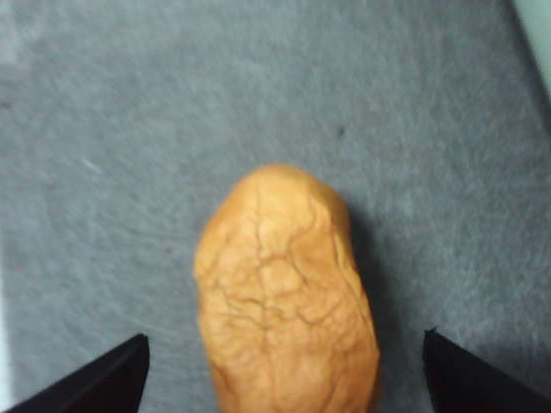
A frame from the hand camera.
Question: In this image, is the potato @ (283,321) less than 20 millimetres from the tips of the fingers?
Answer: yes

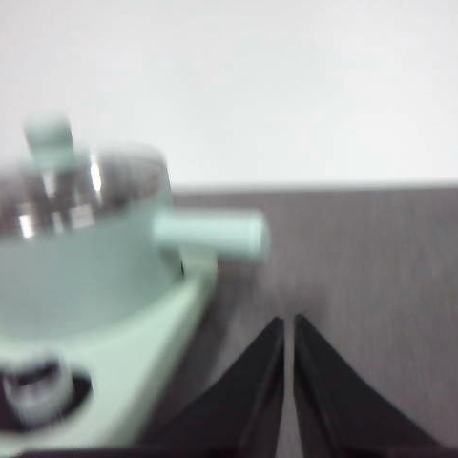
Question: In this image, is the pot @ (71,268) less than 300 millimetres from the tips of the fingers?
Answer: yes

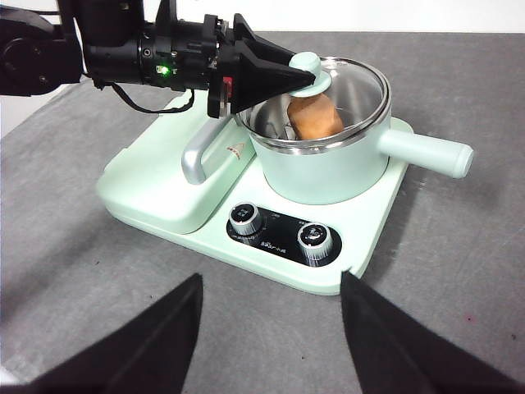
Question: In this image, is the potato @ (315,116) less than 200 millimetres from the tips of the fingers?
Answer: no

